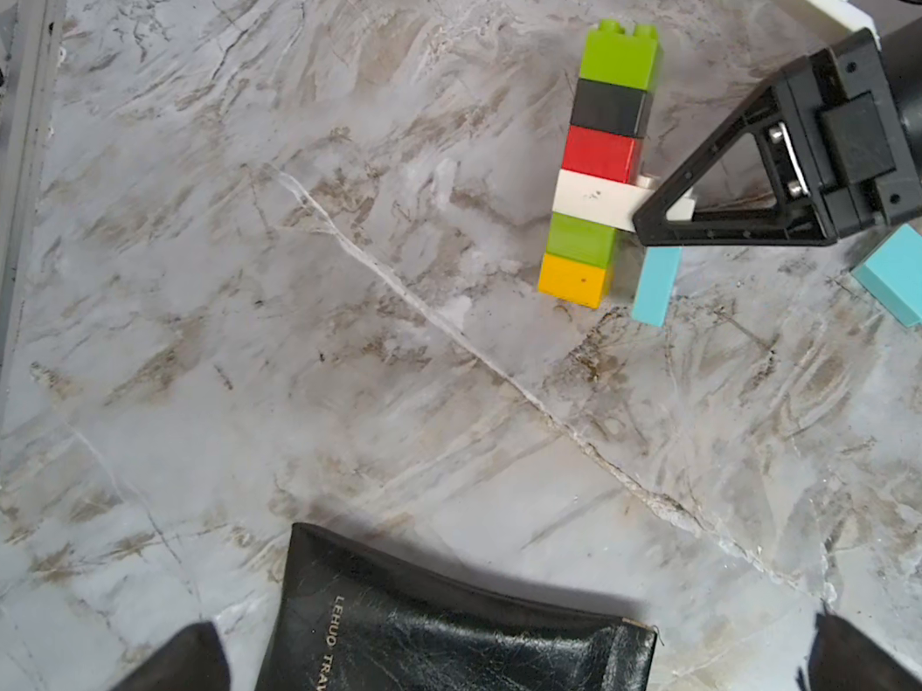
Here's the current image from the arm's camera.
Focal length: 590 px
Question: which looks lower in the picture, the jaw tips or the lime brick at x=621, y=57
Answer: the jaw tips

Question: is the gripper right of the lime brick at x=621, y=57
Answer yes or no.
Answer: no

